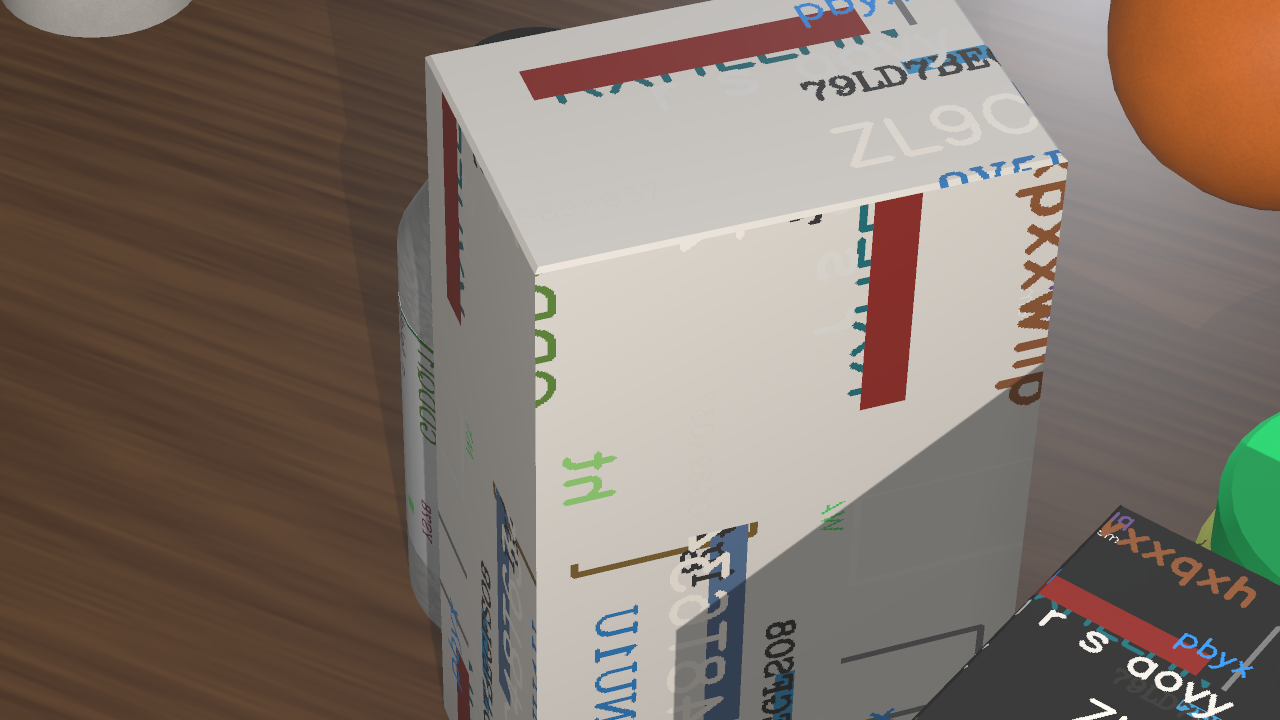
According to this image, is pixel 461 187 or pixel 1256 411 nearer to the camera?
pixel 461 187

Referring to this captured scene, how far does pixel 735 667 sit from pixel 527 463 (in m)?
0.07

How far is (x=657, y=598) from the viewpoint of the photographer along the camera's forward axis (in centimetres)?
64.1

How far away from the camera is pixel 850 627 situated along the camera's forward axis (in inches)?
26.12

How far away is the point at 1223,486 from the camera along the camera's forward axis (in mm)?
619

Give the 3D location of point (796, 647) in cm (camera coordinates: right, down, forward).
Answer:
(2.8, 5.2, 66.2)

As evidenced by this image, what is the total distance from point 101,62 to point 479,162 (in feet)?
1.01

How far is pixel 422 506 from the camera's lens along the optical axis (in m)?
0.73

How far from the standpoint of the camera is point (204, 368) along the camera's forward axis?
0.81 m

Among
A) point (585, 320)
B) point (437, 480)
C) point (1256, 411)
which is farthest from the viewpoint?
point (1256, 411)

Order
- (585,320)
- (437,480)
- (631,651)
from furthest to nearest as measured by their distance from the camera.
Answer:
(437,480)
(631,651)
(585,320)

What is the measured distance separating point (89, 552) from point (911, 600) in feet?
0.63

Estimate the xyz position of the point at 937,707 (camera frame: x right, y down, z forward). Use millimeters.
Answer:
(37, 43, 456)

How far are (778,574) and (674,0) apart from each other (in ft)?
0.97

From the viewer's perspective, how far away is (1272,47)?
80.4cm

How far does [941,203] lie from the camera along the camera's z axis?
602mm

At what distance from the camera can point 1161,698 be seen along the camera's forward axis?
457 mm

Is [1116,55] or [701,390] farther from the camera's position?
[1116,55]

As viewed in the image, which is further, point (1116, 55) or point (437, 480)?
point (1116, 55)

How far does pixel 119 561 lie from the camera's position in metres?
0.76

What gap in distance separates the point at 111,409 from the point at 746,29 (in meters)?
0.22

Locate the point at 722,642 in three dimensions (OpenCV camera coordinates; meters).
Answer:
(0.015, 0.051, 0.654)

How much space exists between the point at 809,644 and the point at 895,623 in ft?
0.06
